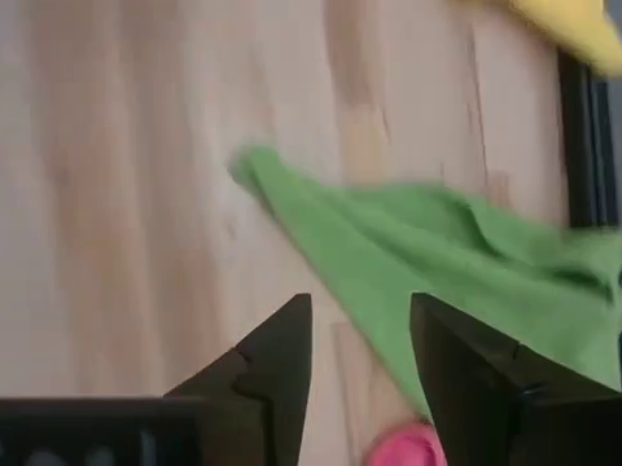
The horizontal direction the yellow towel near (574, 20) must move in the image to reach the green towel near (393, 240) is left.
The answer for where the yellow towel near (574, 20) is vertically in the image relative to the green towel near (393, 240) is up.
